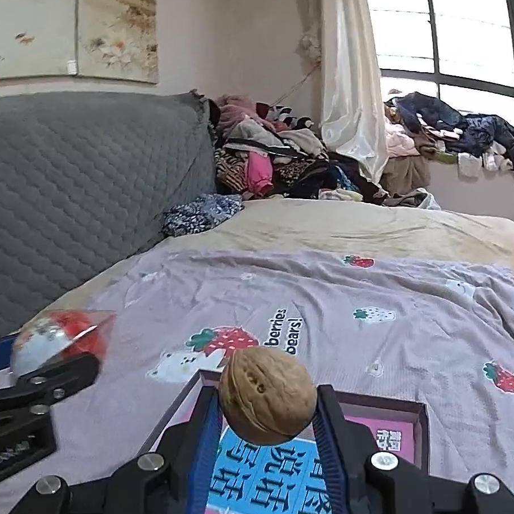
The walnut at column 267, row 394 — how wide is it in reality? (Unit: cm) 3.0 centimetres
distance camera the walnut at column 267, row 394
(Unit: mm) 100 millimetres
